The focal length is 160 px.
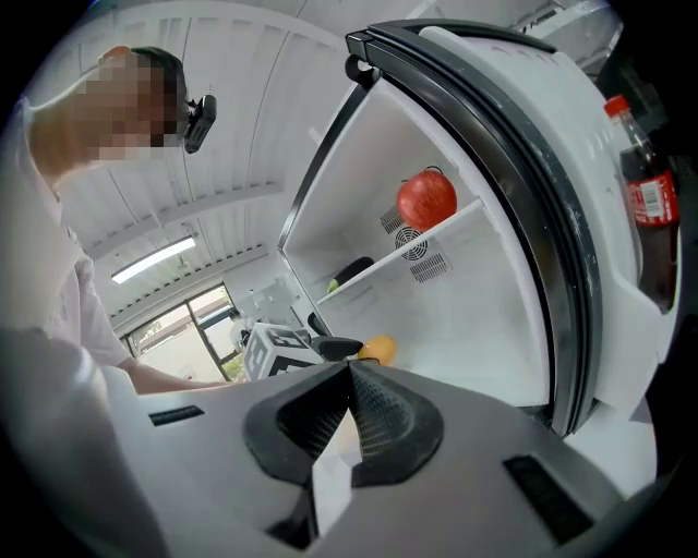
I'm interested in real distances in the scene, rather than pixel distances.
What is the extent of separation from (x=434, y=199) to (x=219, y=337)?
4013mm

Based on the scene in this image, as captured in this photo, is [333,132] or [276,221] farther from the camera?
[276,221]

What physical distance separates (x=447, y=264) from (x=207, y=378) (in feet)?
13.97

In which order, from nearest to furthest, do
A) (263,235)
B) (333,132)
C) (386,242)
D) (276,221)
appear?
(333,132) → (386,242) → (276,221) → (263,235)

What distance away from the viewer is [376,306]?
0.47 metres

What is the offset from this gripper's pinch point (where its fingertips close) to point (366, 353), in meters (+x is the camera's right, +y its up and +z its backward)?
(0.038, -0.079, -0.177)

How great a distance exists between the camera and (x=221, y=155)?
1.21 meters

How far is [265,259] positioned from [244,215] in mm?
1325

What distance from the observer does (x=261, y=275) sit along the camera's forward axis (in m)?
3.31

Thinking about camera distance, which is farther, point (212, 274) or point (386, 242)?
point (212, 274)

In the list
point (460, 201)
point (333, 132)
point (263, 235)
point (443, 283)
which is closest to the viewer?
point (333, 132)

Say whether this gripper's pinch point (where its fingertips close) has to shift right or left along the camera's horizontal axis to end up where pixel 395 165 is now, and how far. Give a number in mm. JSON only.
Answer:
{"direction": "right", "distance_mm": 92}

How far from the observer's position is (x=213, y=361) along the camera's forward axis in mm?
2597

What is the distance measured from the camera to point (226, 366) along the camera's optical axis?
105.50 inches

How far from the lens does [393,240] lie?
401 mm

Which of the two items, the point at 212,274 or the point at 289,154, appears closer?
the point at 289,154

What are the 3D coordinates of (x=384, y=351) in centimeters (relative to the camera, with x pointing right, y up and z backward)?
(6.3, -13.0, -28.5)

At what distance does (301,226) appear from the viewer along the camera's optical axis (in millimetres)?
318

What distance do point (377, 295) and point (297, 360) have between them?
1.161 feet

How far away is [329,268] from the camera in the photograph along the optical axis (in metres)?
0.43

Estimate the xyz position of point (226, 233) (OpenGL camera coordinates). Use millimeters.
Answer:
(-2117, 803, -2384)

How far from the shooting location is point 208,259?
2651 mm

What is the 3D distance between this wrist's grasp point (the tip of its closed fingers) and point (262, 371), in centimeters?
10.8

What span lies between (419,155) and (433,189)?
0.559 ft

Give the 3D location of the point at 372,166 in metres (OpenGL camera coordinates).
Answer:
(0.037, 0.192, -0.242)

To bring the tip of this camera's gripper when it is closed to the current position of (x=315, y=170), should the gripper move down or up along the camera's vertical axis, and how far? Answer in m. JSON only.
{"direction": "up", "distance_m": 0.212}

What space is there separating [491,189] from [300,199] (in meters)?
0.26
